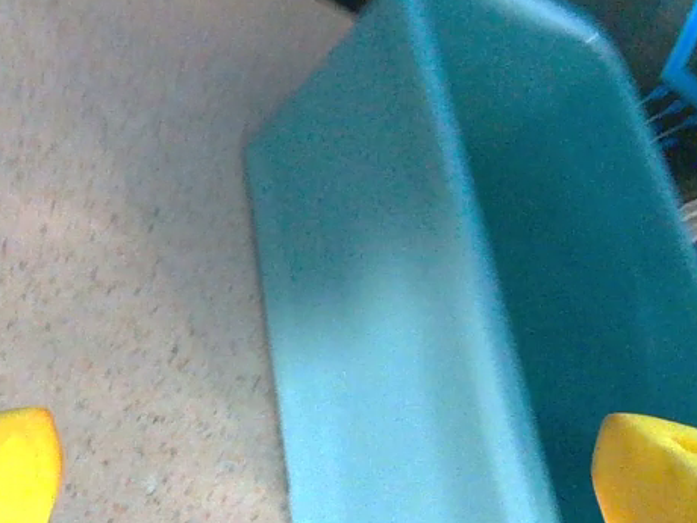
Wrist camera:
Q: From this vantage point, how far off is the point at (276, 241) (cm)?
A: 36.2 cm from the camera.
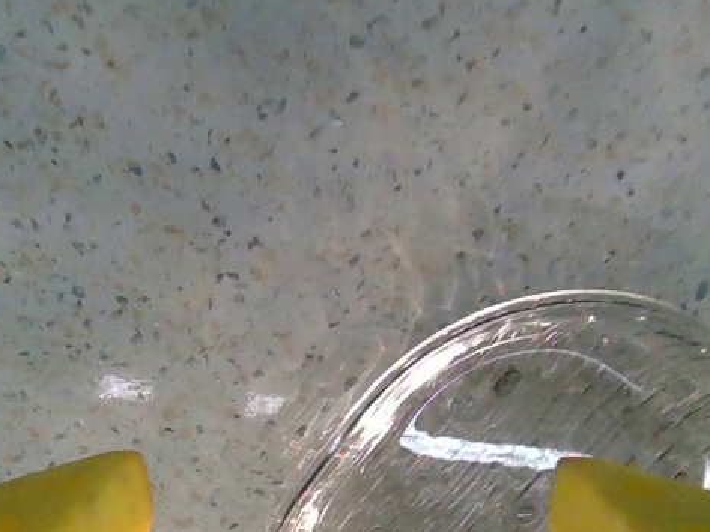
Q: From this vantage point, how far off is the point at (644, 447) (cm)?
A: 16.8 cm from the camera.
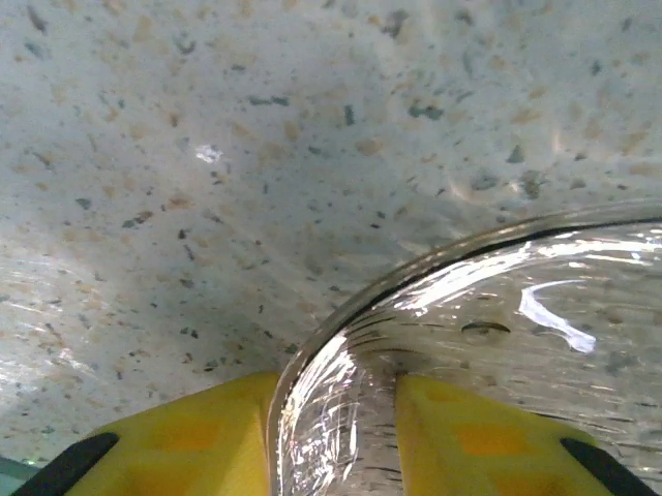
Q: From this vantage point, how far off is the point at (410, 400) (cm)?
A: 7.6 cm from the camera.
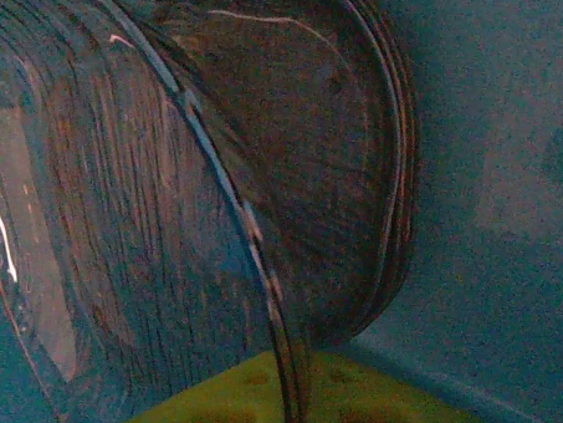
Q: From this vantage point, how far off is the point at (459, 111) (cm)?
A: 15.4 cm from the camera.
